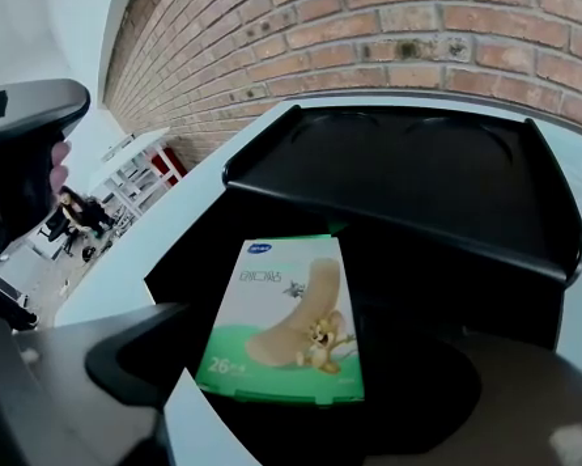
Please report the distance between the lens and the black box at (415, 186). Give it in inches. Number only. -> 4.0
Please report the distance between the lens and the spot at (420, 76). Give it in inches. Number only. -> 11.0
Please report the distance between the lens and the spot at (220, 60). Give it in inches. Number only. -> 19.4
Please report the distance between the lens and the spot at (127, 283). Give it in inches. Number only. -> 8.6
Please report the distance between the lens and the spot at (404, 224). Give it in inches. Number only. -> 3.6
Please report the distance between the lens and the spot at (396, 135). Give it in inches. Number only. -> 5.1
